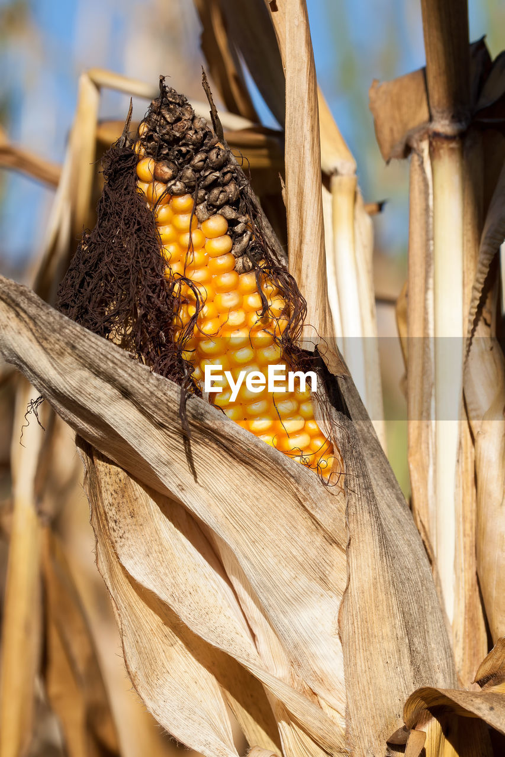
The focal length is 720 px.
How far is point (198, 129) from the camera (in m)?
0.244
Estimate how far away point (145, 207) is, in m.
0.245
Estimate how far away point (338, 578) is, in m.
0.242
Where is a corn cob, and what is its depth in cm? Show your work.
Pixel: (221, 275)
Endpoints: (161, 90), (324, 478)
Span in the image = sqrt((324 - 161)**2 + (478 - 90)**2) = 421 px
Physical span ~ 14.5 cm
Depth = focal length * physical span / span in the image = 720 * 14.5 / 421 = 24.8 cm
